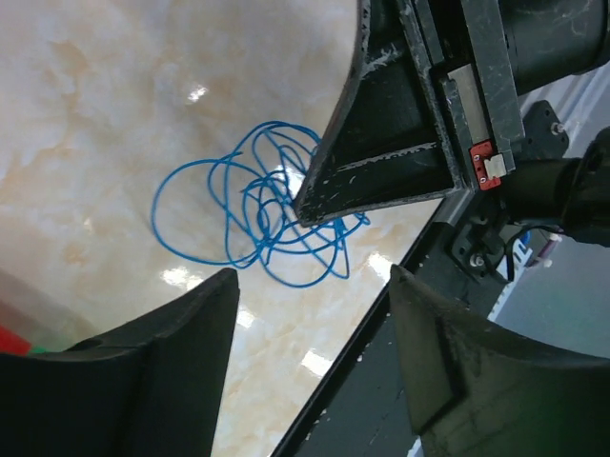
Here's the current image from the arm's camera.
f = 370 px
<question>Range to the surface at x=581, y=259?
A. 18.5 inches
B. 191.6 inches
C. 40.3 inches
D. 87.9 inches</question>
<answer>A.</answer>
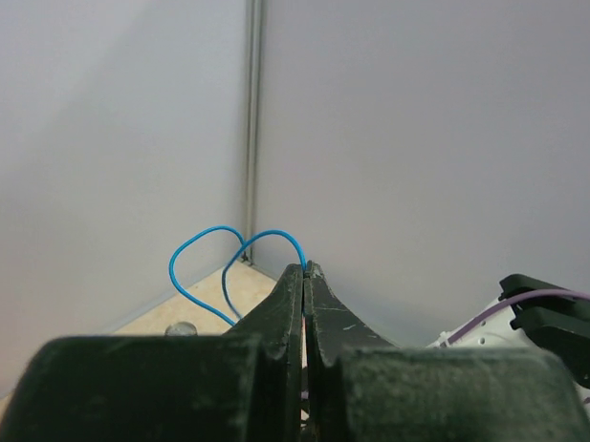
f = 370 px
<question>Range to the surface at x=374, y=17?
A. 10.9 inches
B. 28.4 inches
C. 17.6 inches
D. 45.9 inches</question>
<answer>B.</answer>
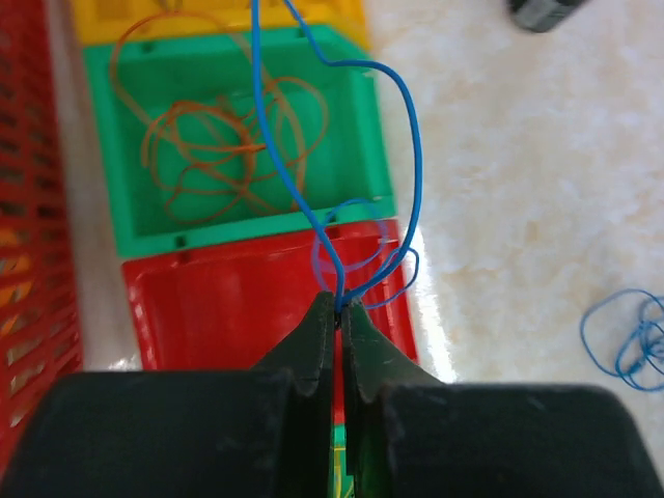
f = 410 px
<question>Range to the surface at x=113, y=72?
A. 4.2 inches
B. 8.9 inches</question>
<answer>B.</answer>
